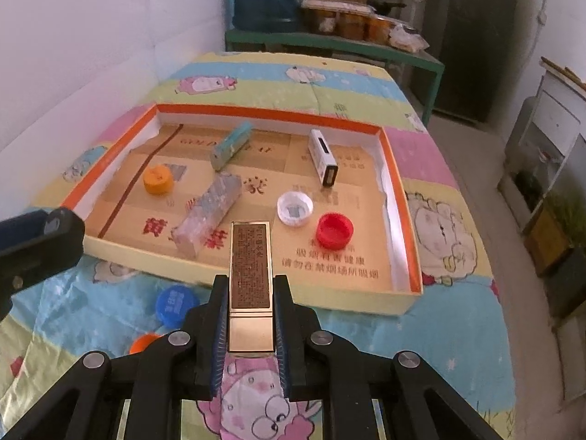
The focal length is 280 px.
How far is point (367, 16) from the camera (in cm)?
78.7
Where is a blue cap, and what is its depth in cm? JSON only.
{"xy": [176, 303], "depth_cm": 17.7}
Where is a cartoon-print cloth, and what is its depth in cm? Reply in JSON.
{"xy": [350, 89], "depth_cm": 48.4}
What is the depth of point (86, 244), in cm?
19.8
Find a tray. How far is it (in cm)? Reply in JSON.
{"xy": [404, 217], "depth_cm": 21.4}
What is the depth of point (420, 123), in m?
0.405
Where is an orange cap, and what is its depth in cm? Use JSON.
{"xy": [158, 179], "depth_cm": 26.0}
